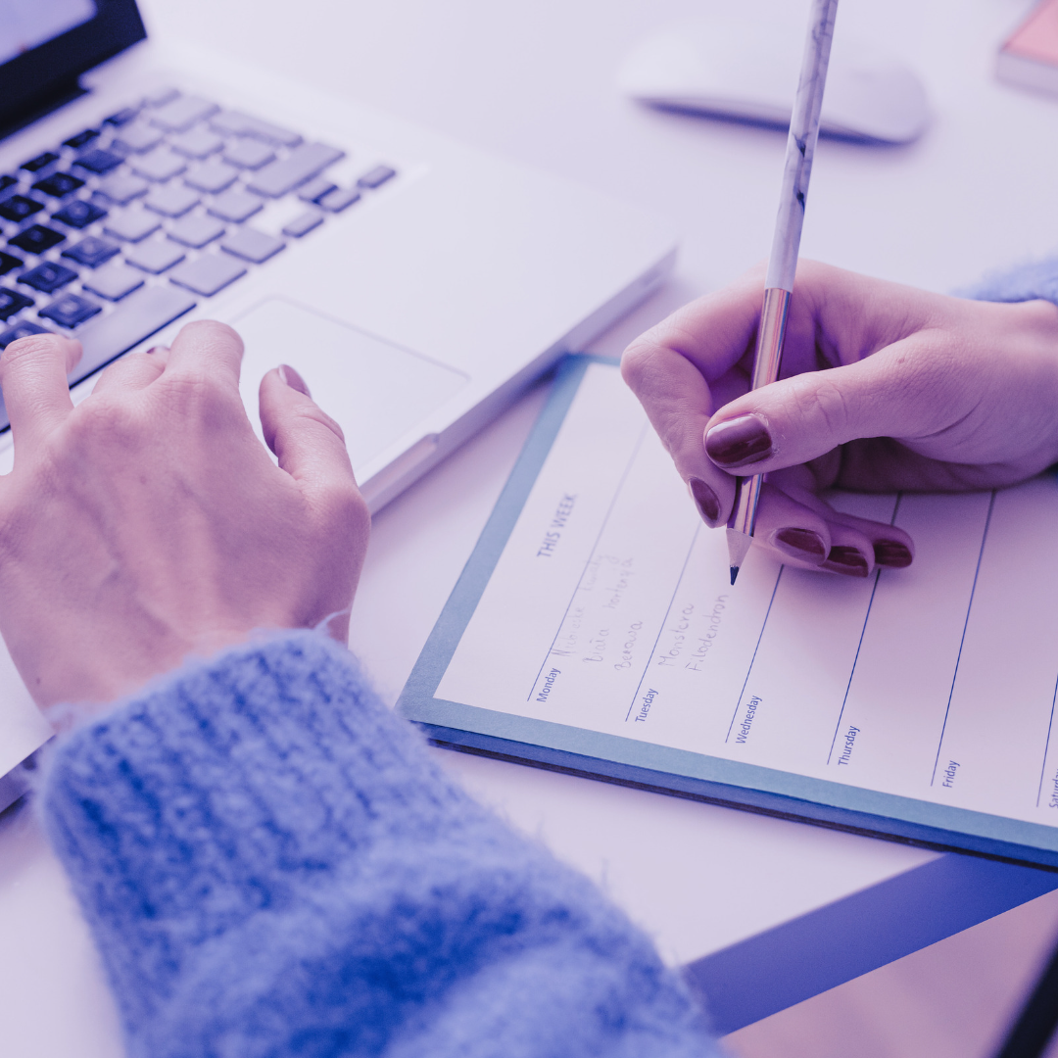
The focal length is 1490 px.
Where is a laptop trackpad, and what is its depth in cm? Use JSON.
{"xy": [343, 373], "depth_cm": 46.3}
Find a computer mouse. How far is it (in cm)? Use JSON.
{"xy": [769, 74], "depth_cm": 56.1}
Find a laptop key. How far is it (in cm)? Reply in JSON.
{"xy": [130, 325], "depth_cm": 46.8}
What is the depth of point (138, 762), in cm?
33.4
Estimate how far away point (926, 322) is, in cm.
42.6
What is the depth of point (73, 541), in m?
0.386
